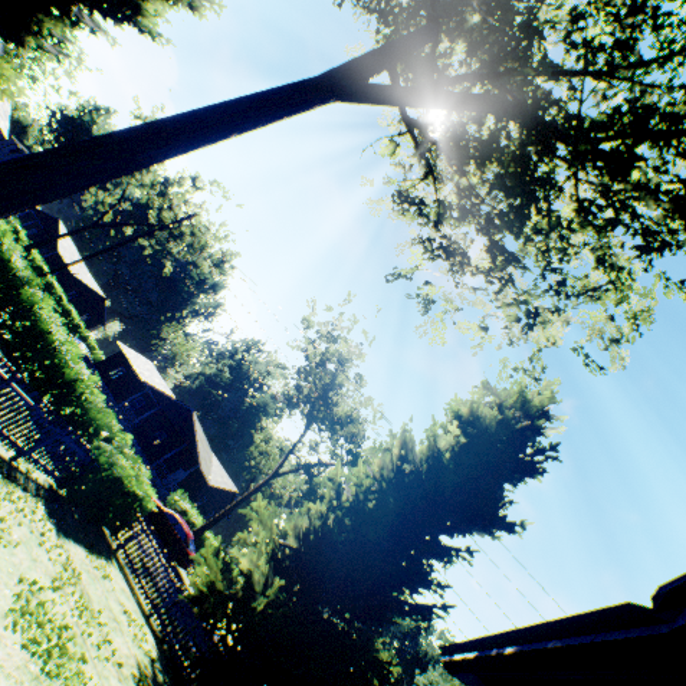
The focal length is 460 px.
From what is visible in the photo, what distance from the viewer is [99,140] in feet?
20.1

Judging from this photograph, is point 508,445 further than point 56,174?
Yes

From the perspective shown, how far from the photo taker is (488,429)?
1637 cm

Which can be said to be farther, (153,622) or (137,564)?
(137,564)

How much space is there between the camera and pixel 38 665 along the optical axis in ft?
22.5

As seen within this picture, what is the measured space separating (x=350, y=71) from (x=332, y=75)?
52 centimetres

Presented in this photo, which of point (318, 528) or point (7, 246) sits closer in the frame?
point (318, 528)

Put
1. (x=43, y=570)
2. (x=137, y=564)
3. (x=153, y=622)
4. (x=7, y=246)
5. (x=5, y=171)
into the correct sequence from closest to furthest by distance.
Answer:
(x=5, y=171), (x=43, y=570), (x=153, y=622), (x=137, y=564), (x=7, y=246)

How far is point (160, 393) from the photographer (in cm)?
4589

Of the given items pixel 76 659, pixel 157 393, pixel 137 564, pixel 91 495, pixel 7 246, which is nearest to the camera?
pixel 76 659

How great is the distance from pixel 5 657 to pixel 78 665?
235 centimetres

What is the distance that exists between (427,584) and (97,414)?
12938 millimetres

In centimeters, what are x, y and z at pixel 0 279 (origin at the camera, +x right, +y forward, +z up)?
(-1499, 2056, 277)

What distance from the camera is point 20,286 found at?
814 inches

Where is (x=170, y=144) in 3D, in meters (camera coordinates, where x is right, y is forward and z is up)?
(-2.44, 6.62, 2.82)

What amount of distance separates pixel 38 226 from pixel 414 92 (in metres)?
78.6

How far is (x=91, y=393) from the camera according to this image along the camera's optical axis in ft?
58.2

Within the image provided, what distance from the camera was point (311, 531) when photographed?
48.9 ft

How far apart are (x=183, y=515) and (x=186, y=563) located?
7.59 metres

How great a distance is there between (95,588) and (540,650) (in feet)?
38.7

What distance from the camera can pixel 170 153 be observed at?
6.70m

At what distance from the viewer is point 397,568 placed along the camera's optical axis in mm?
12880

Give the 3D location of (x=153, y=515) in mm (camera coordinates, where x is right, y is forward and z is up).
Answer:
(-11116, 27267, -10186)
